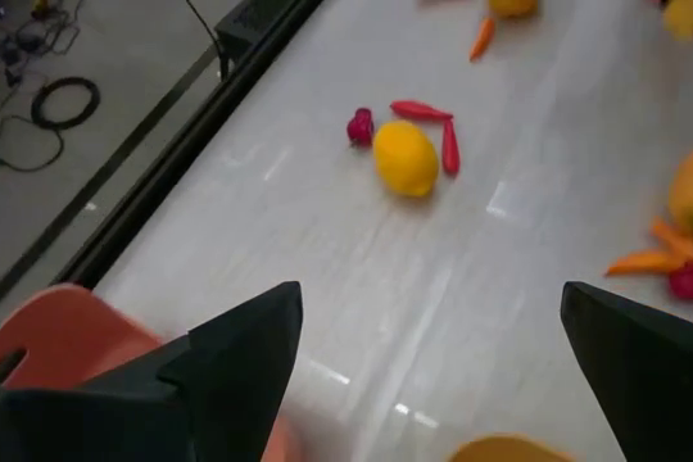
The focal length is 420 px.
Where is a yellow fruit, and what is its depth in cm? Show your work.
Location: (404, 149)
Opposite edges: (406, 121), (406, 194)
Size in the image = 194 − 121 = 73 px
Physical size ≈ 6.1 cm
Distance = focal length × physical size / size in the image = 420 × 6.1 / 73 = 35.1 cm
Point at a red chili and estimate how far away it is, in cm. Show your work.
Location: (412, 109)
Opposite edges: (390, 106), (452, 114)
Size in the image = √((452 − 390)² + (114 − 106)²) = 63 px
Physical size ≈ 5.9 cm
Distance = focal length × physical size / size in the image = 420 × 5.9 / 63 = 39.3 cm
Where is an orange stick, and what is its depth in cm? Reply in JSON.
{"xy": [487, 26], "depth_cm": 42.5}
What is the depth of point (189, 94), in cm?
174.2
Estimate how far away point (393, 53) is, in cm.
43.7
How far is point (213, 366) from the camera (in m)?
0.066
